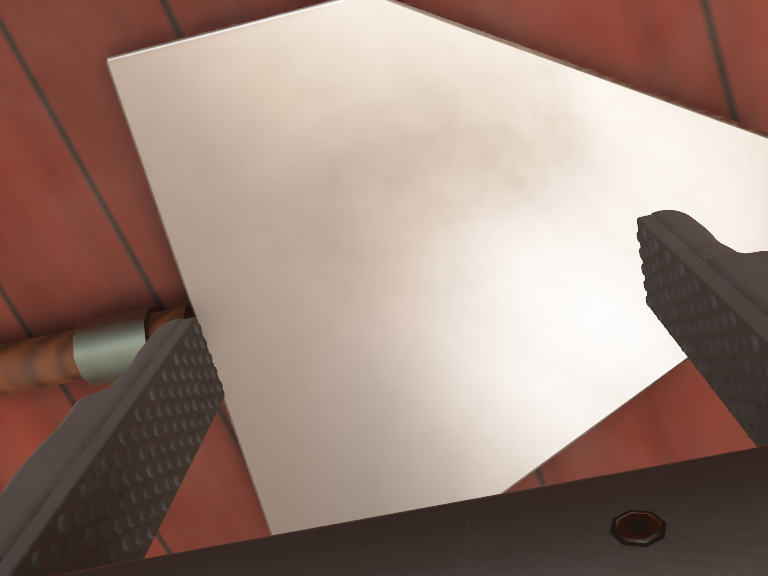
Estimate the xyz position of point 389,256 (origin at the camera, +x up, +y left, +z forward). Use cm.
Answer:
(1.2, -0.2, 28.6)

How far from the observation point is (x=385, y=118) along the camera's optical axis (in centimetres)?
26.7

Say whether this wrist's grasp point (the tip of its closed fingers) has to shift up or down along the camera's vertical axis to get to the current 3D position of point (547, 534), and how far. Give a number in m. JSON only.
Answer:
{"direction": "down", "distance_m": 0.017}

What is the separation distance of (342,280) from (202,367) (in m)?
0.113

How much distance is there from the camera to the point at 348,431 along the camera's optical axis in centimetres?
31.7

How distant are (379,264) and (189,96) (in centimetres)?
9.4

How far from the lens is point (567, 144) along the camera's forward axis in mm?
266

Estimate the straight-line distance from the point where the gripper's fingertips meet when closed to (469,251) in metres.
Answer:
0.103

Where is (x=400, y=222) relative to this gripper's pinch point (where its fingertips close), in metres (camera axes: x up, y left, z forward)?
(0.031, 0.002, 0.096)

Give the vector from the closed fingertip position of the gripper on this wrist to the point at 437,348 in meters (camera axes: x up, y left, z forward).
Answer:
(-0.019, -0.013, 0.114)

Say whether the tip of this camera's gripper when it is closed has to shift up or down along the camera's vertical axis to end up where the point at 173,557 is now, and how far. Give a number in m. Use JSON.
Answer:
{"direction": "down", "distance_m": 0.023}

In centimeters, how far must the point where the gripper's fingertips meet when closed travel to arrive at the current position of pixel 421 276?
10.4

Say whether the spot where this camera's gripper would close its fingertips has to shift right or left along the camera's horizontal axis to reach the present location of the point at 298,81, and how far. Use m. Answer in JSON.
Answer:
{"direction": "left", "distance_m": 0.040}

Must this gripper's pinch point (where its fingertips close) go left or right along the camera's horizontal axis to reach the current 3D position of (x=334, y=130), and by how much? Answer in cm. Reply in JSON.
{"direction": "left", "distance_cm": 2.7}

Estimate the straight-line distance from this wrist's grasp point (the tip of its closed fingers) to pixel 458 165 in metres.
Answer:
0.102

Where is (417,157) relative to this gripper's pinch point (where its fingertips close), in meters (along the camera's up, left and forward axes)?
(0.054, -0.004, 0.086)

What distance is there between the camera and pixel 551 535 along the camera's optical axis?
0.219 ft

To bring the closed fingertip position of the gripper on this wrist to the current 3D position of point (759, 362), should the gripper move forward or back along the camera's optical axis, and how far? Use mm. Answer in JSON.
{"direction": "back", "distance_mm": 74}

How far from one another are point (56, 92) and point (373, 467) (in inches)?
7.87

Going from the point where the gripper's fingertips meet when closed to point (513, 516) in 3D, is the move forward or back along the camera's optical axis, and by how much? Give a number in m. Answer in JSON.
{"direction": "back", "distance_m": 0.115}
